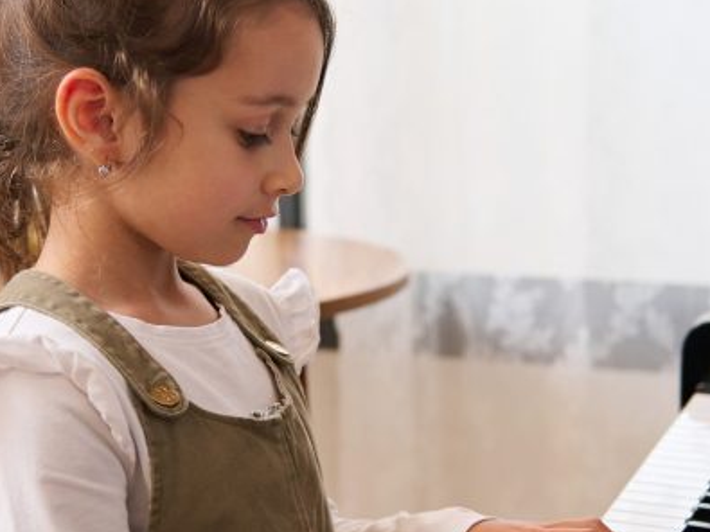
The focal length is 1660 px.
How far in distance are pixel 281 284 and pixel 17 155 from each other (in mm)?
291

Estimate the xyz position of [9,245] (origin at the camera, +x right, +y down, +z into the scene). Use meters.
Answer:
(-0.26, -0.02, 1.26)

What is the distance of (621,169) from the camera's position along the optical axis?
2308mm

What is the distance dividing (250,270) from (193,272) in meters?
0.77

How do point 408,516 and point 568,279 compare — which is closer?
point 408,516

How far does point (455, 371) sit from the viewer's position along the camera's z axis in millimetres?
2444

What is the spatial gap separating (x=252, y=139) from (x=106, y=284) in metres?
0.15

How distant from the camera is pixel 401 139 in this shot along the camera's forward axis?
240 cm

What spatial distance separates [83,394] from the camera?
39.9 inches

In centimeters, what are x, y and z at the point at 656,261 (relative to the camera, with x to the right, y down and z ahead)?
(42, -1, 232)

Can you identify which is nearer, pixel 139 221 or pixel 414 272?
pixel 139 221

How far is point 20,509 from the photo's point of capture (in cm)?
96

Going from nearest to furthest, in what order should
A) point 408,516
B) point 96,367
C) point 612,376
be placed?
1. point 96,367
2. point 408,516
3. point 612,376

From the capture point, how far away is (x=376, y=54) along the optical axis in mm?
2379

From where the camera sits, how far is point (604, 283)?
7.68 feet

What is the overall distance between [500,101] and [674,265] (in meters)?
0.34

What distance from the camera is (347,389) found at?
2.47 m

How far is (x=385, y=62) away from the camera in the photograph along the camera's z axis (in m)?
2.38

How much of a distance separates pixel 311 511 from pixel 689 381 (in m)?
0.49

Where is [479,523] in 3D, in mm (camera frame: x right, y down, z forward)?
(90, 187, 1197)

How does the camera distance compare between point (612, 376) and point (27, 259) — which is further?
point (612, 376)

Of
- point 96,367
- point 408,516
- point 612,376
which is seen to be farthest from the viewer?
point 612,376

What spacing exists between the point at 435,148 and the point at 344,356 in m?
0.34
